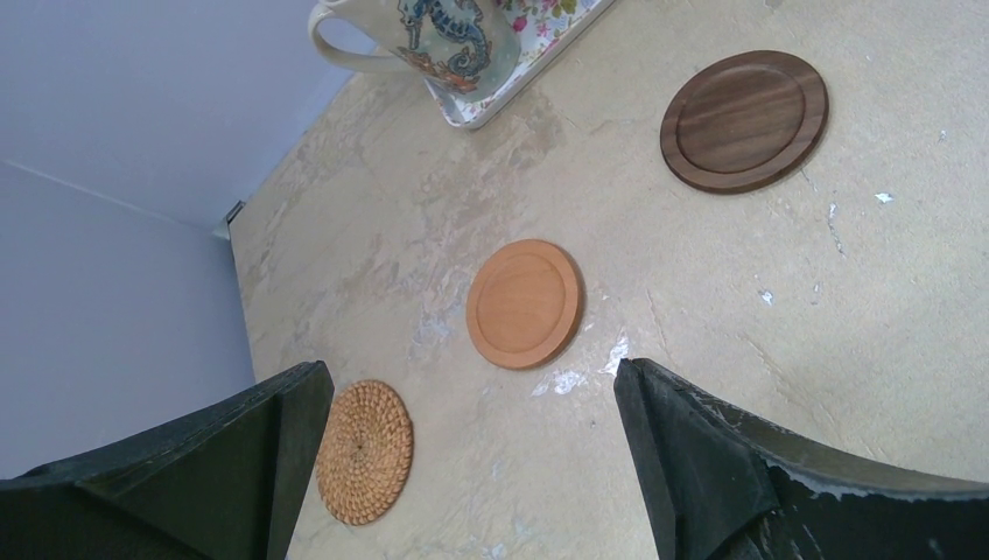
**To tow the dark wood coaster at <746, 113> further from the centre of the photo, which side of it should the rope be tied to, left or right?
A: left B: right**
B

**If the camera panned right, would the dark wood coaster at <746, 113>'s distance from the centre of the view grow?
A: yes B: no**
B

